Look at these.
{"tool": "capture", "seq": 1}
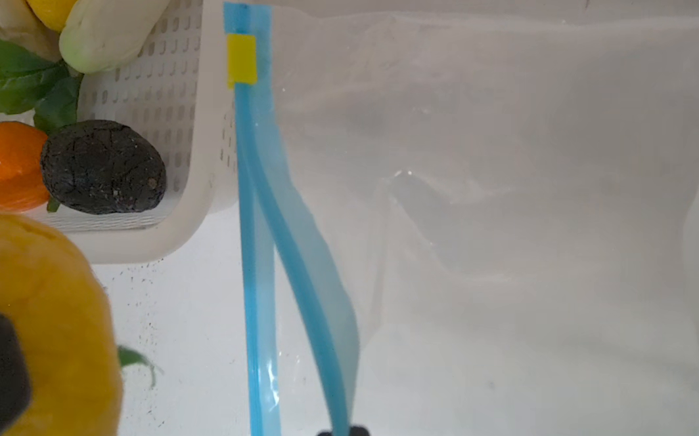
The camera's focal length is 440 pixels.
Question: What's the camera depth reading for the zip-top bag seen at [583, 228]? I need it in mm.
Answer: 244mm

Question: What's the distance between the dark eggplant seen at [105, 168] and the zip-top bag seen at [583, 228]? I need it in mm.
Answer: 274mm

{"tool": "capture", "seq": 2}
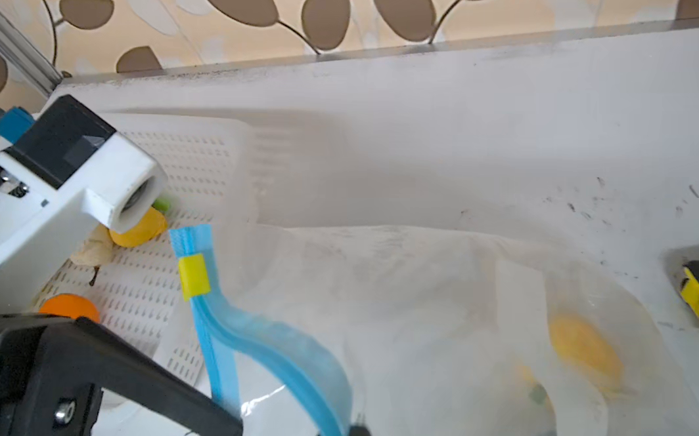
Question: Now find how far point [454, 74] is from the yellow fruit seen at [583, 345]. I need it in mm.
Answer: 318mm

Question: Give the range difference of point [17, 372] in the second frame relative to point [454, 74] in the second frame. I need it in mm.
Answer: -387mm

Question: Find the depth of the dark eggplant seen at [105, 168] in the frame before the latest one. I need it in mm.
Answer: 258mm

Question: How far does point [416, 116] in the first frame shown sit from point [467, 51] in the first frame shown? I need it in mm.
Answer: 48mm

